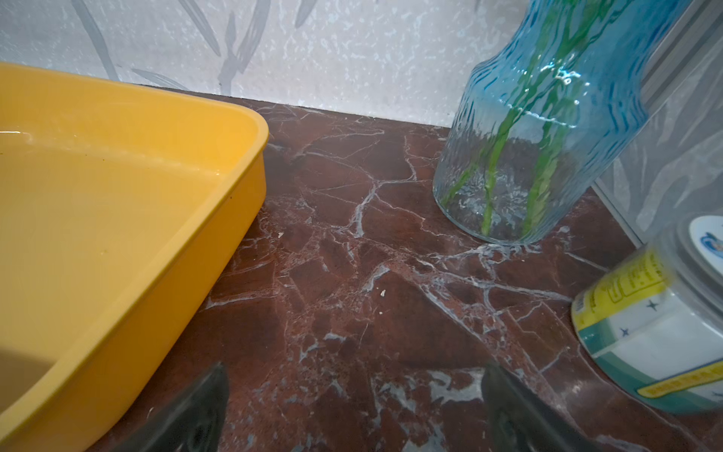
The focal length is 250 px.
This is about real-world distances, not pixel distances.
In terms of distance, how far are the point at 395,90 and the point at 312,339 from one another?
366mm

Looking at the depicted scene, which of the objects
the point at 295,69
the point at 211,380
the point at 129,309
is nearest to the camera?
the point at 211,380

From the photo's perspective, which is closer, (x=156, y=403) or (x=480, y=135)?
(x=156, y=403)

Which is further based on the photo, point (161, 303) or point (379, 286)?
point (379, 286)

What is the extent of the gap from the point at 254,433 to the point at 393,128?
1.152 ft

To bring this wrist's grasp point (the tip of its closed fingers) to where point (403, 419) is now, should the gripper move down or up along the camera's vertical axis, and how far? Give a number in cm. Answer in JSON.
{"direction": "down", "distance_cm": 5.4}

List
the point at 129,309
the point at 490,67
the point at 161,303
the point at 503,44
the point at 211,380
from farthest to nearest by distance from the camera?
the point at 503,44 > the point at 490,67 > the point at 161,303 > the point at 129,309 > the point at 211,380

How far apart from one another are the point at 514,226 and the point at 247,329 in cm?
23.2

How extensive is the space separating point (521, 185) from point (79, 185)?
401mm

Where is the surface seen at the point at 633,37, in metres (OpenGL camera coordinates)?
(0.162, 0.102, -0.146)

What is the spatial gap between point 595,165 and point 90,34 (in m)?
0.68

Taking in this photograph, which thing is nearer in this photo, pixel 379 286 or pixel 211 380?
pixel 211 380

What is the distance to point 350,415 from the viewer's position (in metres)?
0.15

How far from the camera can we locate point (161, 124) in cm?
24.9

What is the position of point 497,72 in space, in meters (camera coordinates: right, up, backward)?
(0.107, 0.107, -0.187)

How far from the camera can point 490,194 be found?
22.1cm

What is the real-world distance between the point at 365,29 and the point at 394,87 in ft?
0.28

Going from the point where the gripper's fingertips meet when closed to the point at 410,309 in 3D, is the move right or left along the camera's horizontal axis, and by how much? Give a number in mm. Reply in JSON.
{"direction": "right", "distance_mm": 43}

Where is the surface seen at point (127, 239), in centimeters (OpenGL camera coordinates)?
(-18.7, -0.9, -21.0)

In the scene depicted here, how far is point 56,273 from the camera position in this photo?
0.615 feet

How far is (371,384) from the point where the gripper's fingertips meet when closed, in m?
0.08

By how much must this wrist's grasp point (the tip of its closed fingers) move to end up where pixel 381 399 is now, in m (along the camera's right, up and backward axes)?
(0.016, -0.047, -0.059)

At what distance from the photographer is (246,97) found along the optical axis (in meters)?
0.44

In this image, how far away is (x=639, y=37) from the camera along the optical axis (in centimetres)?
14.6

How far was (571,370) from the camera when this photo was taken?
0.568 feet

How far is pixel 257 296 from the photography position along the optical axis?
0.627 feet

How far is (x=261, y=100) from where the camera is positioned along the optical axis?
1.433 feet
